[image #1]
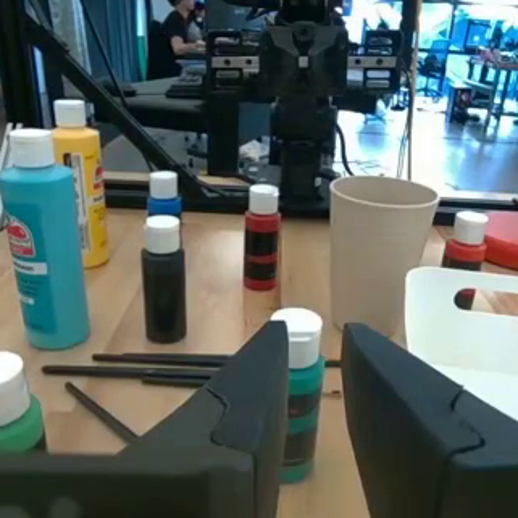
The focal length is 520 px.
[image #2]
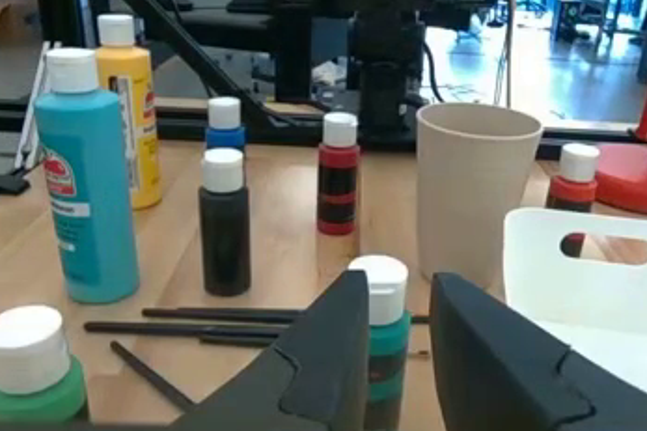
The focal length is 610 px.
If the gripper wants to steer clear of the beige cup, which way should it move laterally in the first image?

Left.

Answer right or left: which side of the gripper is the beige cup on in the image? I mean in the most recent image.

Right.

